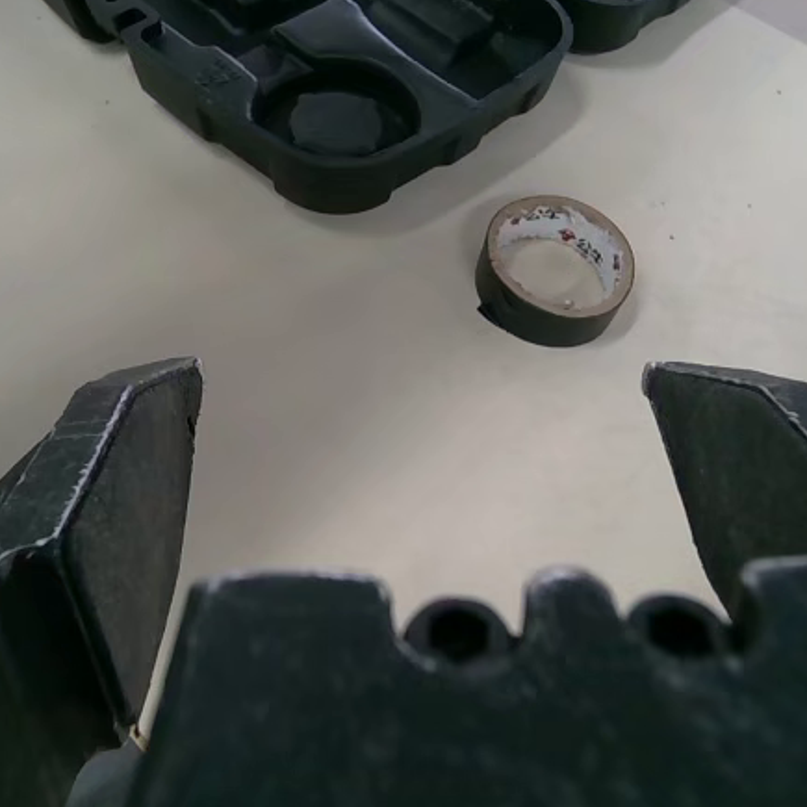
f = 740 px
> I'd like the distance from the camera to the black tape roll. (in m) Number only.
0.244
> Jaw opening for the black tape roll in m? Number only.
0.048
